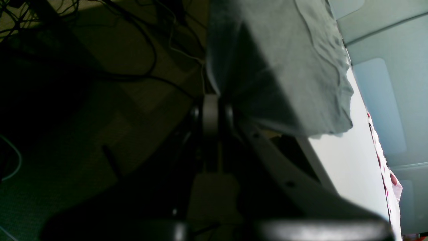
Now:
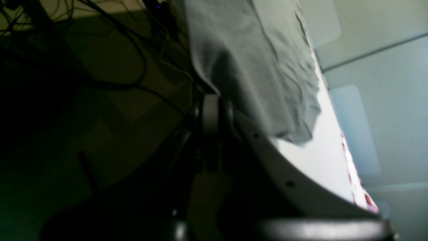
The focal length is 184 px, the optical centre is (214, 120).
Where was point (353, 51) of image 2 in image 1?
[381, 20]
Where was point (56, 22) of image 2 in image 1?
[63, 16]
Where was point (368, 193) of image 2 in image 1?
[394, 172]
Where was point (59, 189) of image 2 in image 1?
[86, 182]
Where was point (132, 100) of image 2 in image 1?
[146, 91]
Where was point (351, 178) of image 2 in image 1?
[379, 161]
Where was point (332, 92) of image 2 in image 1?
[355, 67]
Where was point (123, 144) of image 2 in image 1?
[141, 136]
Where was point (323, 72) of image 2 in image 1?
[346, 45]
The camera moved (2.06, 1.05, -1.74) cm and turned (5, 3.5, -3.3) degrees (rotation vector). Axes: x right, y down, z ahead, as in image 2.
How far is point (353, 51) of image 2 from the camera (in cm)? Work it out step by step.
Match in image 1: (381, 20)
Lens distortion: small
With the camera's turn undone = (381, 20) rotated by (-5, -3.5, 3.3) degrees = (360, 53)
Shift in x = 360 − 353 = 7 px, too small to triangulate
Estimated depth ≈ 71.5 cm
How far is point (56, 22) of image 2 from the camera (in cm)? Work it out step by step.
Match in image 1: (63, 16)
Lens distortion: small
With the camera's turn undone = (63, 16) rotated by (-5, -3.5, 3.3) degrees = (57, 23)
Shift in x = 57 − 56 = 1 px, too small to triangulate
Estimated depth ≈ 67.9 cm
